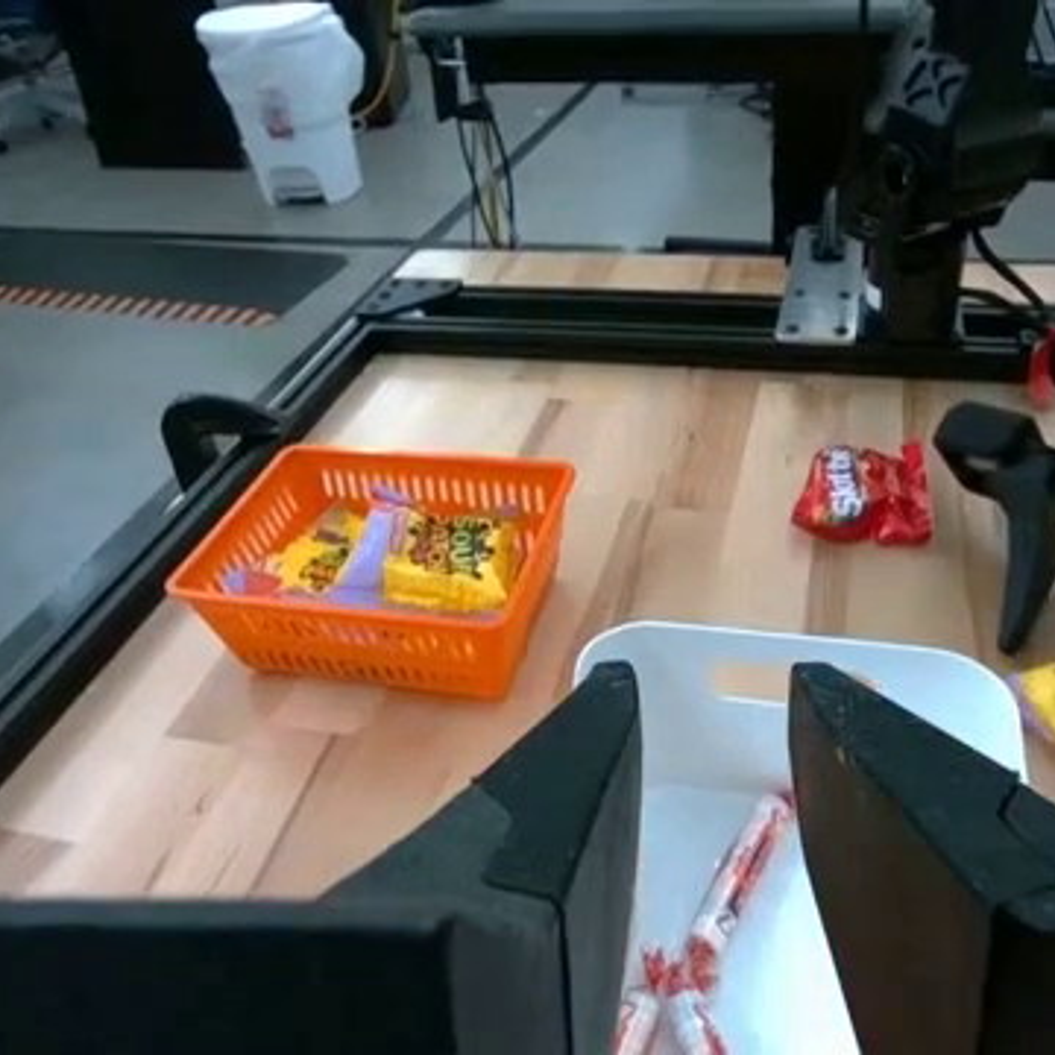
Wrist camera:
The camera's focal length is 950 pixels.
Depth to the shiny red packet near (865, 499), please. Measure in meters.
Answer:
0.470 m
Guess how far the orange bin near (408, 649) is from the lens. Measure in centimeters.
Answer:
39.0 cm
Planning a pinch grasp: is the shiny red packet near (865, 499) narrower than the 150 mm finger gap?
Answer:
yes
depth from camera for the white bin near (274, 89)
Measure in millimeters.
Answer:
3231 mm
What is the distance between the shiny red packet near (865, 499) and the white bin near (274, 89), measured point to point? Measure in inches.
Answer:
134.7 in
